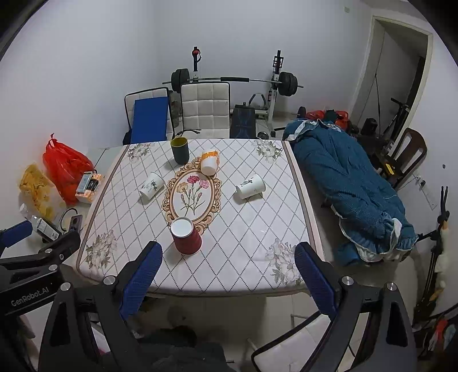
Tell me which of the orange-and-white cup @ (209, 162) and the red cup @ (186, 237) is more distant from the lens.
The orange-and-white cup, it's more distant.
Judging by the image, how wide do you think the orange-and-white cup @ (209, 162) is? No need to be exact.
About 3 inches, judging by the image.
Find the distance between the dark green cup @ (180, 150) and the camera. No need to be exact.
About 27 inches from the camera.
